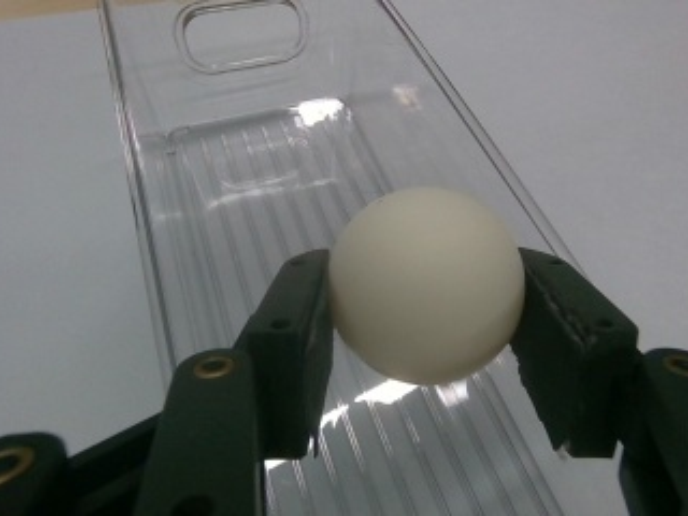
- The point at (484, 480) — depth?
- Roughly 15.6 cm.
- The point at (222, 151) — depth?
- Roughly 23.1 cm.
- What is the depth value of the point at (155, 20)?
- Roughly 28.5 cm.
